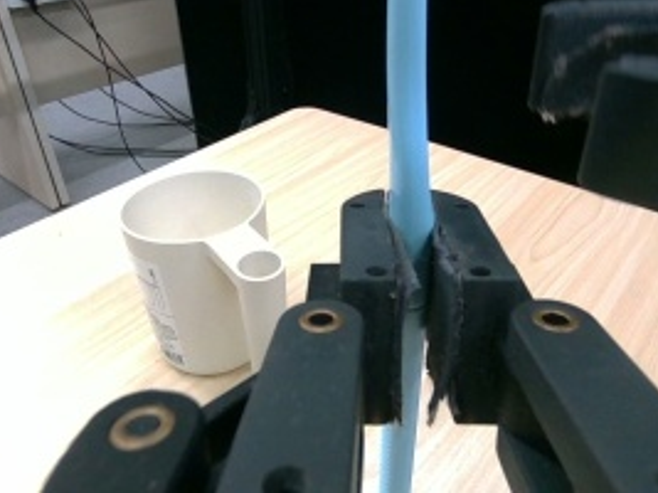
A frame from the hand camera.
### Which is nearer in depth, the mug at pixel (208, 262) or the blue stick at pixel (410, 210)? Reply in plain English.
Going with the blue stick.

### Okay, and how long is the mug at pixel (208, 262), in cm? Reply in plain English.
My estimate is 11.4 centimeters.

